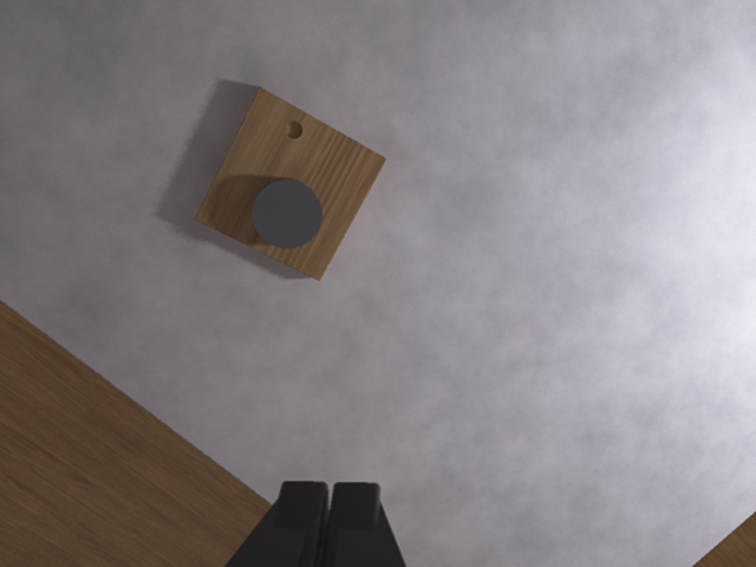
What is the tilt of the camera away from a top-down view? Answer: 18 deg
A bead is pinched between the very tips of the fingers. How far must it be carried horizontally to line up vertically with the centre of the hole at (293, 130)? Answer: 1.9 inches
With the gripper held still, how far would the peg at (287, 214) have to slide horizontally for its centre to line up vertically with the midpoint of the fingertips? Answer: 0.3 inches
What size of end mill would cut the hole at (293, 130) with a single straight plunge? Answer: 0.5 inches
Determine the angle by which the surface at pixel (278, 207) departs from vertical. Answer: 90 deg
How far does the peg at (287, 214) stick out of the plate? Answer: 0.5 inches
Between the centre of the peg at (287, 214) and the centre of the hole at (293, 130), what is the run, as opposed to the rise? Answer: 2.2 inches
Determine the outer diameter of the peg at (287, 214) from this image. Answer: 1.9 inches
